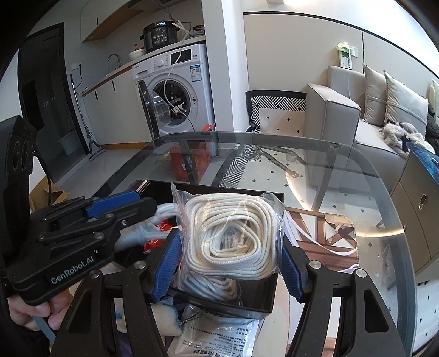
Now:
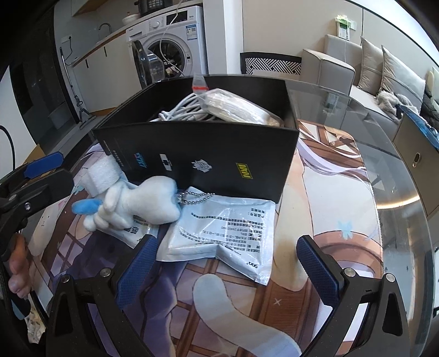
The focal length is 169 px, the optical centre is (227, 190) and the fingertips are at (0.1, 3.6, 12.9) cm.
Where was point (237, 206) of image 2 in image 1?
[227, 324]
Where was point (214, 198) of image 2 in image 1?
[209, 316]
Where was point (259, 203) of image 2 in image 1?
[245, 322]
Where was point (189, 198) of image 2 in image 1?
[188, 316]
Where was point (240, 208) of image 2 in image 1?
[228, 325]
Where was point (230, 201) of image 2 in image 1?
[221, 319]
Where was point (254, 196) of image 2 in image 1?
[241, 316]
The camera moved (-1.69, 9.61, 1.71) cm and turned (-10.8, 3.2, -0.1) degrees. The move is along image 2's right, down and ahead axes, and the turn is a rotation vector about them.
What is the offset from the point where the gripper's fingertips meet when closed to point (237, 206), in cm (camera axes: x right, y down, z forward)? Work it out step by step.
Same point in image 1: (227, 324)
Lens distortion: too large to triangulate
Depth ≈ 13.6 cm
Right of the camera = (x - centre x) × depth / focal length = (237 - 227) × 13.6 / 169 = 0.8 cm
Down from the camera = (y - centre y) × depth / focal length = (206 - 190) × 13.6 / 169 = 1.3 cm
From the fingertips = (right, down, depth) - fingertips = (0.8, 1.3, 13.6) - (0.1, 3.6, 12.9) = (0.7, -2.3, 0.7) cm
If I closed now, would that point be between the fingertips? no
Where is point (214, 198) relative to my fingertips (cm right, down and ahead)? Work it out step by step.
Same point in image 1: (209, 316)
Lens distortion: too large to triangulate
Depth ≈ 14.3 cm
Right of the camera = (x - centre x) × depth / focal length = (214 - 227) × 14.3 / 169 = -1.1 cm
Down from the camera = (y - centre y) × depth / focal length = (198 - 190) × 14.3 / 169 = 0.7 cm
From the fingertips = (right, down, depth) - fingertips = (-1.1, 0.7, 14.3) - (0.1, 3.6, 12.9) = (-1.2, -2.9, 1.4) cm
If I closed now, would that point be between the fingertips? no
